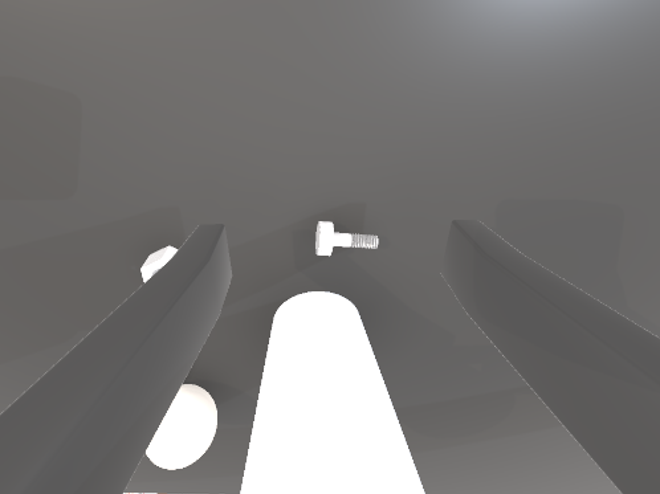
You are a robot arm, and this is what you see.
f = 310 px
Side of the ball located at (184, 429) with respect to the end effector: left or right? left
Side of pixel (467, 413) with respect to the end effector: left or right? right
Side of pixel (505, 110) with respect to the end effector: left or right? right
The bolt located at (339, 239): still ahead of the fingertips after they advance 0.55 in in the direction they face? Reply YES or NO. YES
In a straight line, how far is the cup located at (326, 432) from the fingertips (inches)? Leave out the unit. 2.2
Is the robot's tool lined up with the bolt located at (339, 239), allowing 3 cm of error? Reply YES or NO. YES
